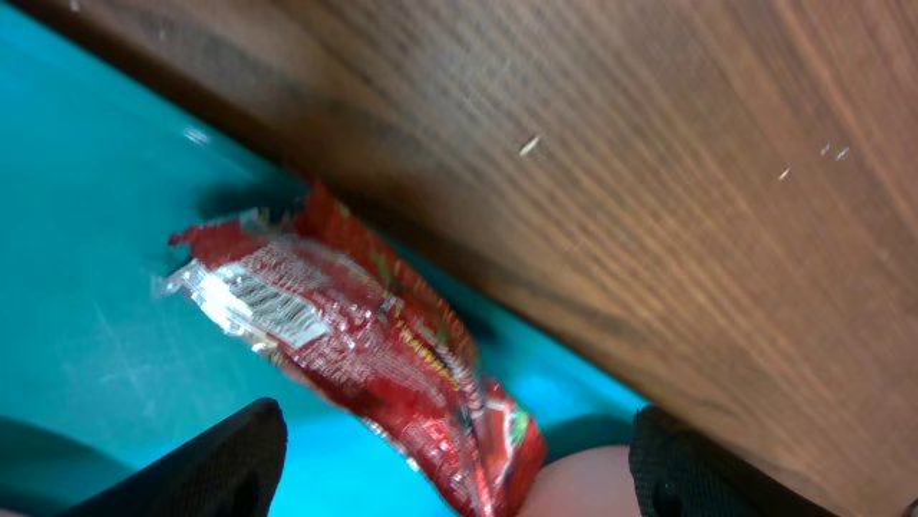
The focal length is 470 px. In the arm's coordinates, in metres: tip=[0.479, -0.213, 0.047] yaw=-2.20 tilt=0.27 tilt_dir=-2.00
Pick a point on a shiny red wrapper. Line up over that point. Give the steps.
Shiny red wrapper: pixel (359, 358)
Spot straight below the gripper: (432, 359)
Error right in the image: about -0.018 m
Error up in the image: about 0.004 m
Image right, in the arm's axes = (cos(yaw), sin(yaw)) = (cos(-2.20), sin(-2.20)) = (-0.589, -0.808)
Image up, in the arm's axes = (-sin(yaw), cos(yaw)) = (0.808, -0.589)
Move = error right * image right + error up * image up = -0.018 * (-0.589, -0.808) + 0.004 * (0.808, -0.589) = (0.014, 0.012) m
New position = tip + move = (0.479, -0.213) + (0.014, 0.012) = (0.493, -0.201) m
Distance to move = sqrt(0.014^2 + 0.012^2) = 0.018 m
Lined up before the move (within 0.02 m)? 0.018 < 0.02, so yes
